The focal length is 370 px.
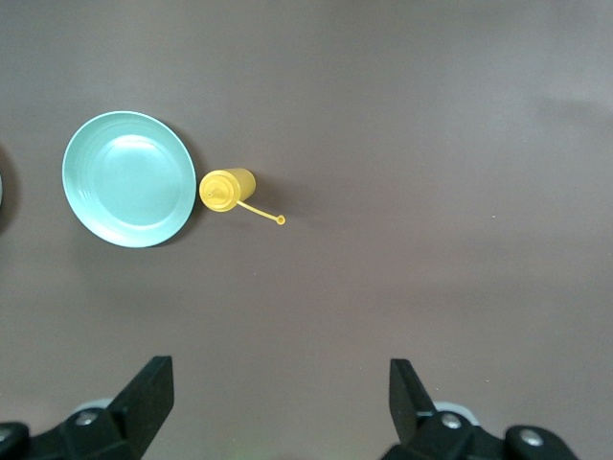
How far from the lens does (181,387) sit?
2.081 feet

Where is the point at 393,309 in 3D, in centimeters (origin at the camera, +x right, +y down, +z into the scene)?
(13.5, 12.4, 59.6)

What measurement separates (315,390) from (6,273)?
1.791 feet

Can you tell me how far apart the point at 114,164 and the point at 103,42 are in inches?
6.75

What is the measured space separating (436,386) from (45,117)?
750 mm

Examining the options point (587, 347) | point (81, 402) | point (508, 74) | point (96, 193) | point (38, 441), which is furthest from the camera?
point (81, 402)

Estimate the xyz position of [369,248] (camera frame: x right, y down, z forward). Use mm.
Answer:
(93, 26, 576)

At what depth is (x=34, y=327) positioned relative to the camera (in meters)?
0.618

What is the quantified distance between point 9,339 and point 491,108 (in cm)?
85.8

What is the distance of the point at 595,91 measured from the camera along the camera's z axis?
20.54 inches

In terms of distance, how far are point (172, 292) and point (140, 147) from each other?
0.232 meters

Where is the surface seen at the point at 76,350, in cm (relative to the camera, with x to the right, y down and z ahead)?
(-39.6, 20.2, 62.5)

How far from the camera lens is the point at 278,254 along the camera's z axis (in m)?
0.581

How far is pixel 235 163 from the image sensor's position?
554 mm

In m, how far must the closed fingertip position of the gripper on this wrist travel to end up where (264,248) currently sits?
0.421

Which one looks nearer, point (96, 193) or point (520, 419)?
point (96, 193)

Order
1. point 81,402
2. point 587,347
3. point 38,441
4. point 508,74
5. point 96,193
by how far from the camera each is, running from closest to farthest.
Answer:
point 38,441
point 508,74
point 96,193
point 587,347
point 81,402

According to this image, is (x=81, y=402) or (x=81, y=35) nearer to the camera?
(x=81, y=35)

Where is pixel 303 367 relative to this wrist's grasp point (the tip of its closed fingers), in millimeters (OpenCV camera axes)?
(1, 168, 457)

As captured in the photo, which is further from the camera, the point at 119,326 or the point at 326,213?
the point at 119,326

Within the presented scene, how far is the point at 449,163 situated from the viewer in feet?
1.794

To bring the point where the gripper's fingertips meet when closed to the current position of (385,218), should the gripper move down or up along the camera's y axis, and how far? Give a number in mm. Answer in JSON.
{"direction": "up", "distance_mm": 79}

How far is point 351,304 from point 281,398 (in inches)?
8.20

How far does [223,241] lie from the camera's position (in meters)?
0.579

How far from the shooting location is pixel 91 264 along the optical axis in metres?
0.593

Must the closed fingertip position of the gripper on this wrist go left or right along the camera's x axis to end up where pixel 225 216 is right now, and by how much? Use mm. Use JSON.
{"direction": "left", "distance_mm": 118}

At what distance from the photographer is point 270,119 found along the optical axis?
1.770 ft
